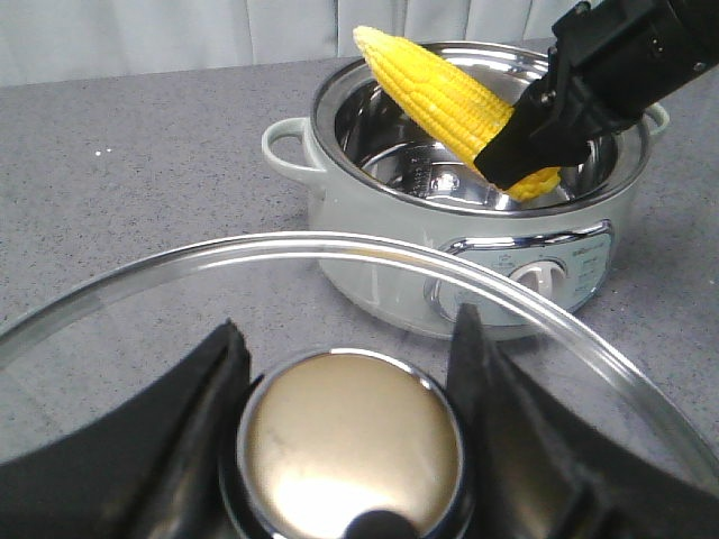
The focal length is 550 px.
### Find a pot and give the pixel.
(371, 263)

### At which pixel can you see a grey speckled counter, and how far away, in inches?
(135, 170), 22.3 inches

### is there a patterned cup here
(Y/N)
N

